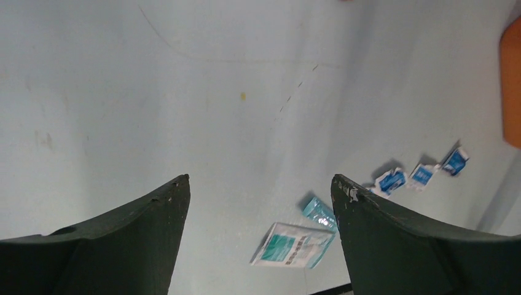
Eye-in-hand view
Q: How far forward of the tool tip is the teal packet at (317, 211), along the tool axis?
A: ~0.057 metres
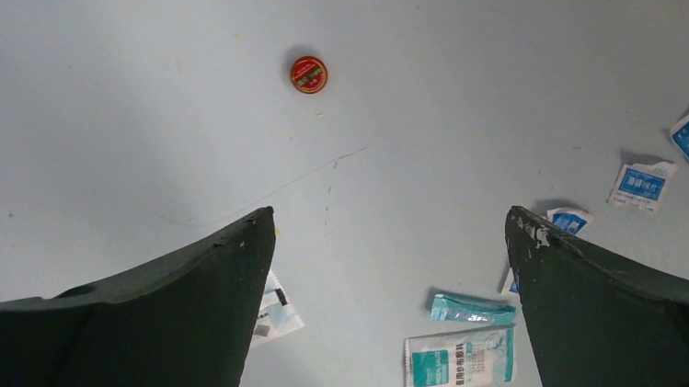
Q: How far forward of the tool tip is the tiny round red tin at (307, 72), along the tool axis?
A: ~0.145 metres
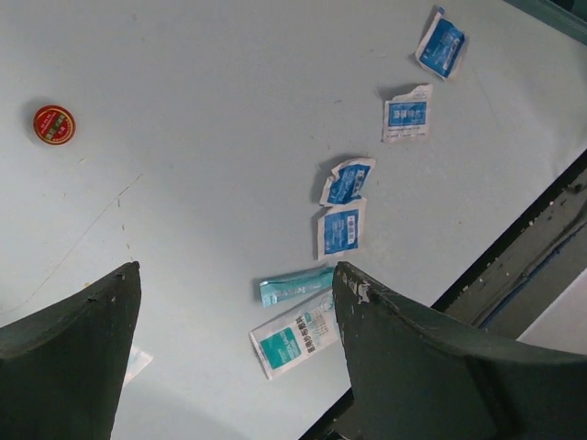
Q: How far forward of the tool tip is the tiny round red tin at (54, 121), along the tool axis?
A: ~0.137 metres
